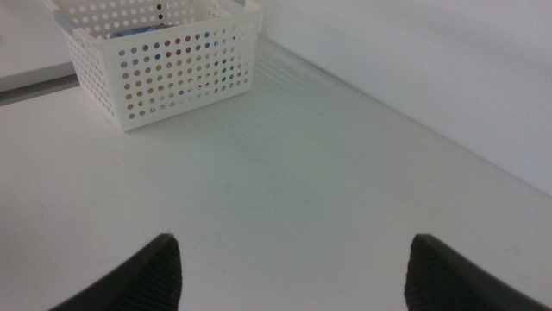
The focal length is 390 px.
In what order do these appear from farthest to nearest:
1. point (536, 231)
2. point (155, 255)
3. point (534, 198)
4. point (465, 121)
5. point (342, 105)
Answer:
1. point (342, 105)
2. point (465, 121)
3. point (534, 198)
4. point (536, 231)
5. point (155, 255)

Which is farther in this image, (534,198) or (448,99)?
(448,99)

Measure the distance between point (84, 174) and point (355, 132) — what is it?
38.9 centimetres

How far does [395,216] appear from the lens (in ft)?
1.57

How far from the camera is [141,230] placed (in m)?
0.43

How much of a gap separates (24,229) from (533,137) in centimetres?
63.8

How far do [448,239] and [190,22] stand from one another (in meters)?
0.57

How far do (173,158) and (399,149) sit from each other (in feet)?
1.08

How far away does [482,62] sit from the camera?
1.792ft

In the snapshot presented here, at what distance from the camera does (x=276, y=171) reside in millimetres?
527

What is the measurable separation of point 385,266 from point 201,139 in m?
0.31

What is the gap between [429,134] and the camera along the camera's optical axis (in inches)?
24.30

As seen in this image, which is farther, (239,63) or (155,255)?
(239,63)

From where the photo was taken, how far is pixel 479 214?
49.2 cm

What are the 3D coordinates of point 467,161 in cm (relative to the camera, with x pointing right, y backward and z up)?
(28.0, -57.3, -0.9)

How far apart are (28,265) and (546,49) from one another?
63.3 centimetres

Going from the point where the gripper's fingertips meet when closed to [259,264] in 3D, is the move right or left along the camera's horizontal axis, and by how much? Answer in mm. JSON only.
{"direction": "left", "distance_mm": 24}

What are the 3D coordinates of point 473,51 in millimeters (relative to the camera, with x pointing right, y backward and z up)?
(277, -550, 144)

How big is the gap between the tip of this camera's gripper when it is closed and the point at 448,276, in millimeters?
43

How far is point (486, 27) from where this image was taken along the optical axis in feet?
1.73

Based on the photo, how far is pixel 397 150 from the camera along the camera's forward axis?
58.0 centimetres

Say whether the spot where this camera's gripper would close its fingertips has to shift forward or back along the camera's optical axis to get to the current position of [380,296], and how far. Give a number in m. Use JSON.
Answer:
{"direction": "forward", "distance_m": 0.275}

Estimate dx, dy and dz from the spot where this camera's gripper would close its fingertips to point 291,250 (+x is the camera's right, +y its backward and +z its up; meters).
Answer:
(0.010, -0.311, -0.074)

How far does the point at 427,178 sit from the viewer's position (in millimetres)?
537

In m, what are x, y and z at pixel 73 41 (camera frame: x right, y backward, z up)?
(-0.273, -0.530, 0.152)

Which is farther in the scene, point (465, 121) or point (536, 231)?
point (465, 121)

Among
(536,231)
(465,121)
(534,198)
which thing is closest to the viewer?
(536,231)
